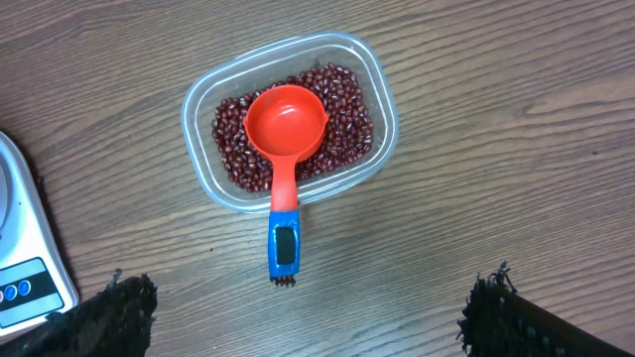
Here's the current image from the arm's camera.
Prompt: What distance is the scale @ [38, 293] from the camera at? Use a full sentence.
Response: The scale has a depth from the camera of 30.9 centimetres.

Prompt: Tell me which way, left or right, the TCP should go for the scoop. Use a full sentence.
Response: To reach the scoop, the hand has to go left.

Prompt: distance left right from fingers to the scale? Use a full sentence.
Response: Relative to the jaws, the side-to-side position of the scale is 26.9 centimetres to the left.

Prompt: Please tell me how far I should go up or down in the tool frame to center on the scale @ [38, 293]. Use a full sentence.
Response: The gripper's vertical error to the scale @ [38, 293], expressed in its own frame, is 15.9 centimetres down.

